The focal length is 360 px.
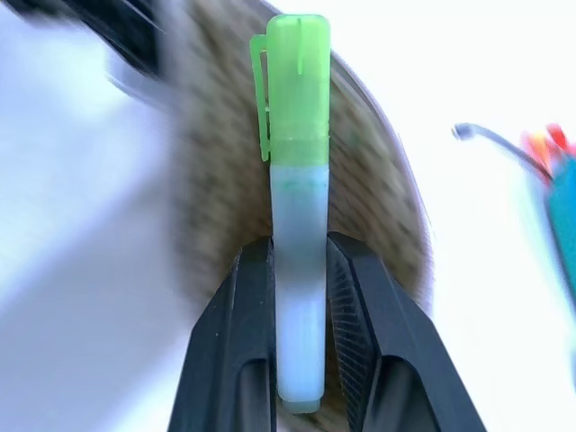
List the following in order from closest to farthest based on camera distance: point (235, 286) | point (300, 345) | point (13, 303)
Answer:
point (235, 286) → point (300, 345) → point (13, 303)

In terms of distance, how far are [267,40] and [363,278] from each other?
0.199ft

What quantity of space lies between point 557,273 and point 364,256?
38.7 cm

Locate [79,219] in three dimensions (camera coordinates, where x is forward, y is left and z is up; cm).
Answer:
(18.2, 10.5, -0.2)

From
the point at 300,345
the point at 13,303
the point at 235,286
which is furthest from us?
the point at 13,303

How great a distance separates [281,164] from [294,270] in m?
0.029

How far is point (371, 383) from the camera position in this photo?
0.203ft

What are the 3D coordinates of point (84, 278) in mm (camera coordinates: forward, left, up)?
(172, 97, -31)

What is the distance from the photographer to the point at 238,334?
61mm

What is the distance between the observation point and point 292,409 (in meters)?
0.110

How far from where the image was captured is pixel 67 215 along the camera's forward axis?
0.181m

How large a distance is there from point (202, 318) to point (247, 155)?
0.229ft

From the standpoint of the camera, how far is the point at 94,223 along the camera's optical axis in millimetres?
184

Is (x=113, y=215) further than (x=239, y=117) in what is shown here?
Yes

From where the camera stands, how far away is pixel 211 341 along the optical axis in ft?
0.200

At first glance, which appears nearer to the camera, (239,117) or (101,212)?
(239,117)

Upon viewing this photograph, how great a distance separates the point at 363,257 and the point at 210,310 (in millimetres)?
35

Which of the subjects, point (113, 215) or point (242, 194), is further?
point (113, 215)

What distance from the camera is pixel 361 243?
90mm

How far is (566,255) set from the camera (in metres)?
0.368

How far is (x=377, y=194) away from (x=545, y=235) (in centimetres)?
37.0

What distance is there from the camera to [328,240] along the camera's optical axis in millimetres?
97

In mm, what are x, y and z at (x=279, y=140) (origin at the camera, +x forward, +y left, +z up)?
(91, 1, 19)
